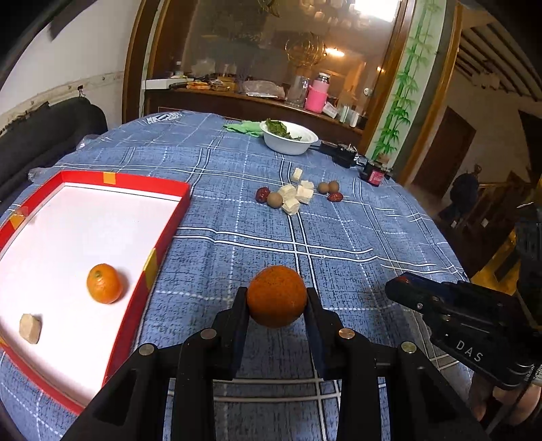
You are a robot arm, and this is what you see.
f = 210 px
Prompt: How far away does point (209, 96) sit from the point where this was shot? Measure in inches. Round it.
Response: 30

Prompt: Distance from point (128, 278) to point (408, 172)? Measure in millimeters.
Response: 1060

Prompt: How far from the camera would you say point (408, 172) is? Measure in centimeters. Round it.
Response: 79

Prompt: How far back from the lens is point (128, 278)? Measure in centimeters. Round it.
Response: 15

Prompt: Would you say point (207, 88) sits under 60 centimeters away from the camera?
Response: no

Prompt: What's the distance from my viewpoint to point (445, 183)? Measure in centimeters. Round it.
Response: 304

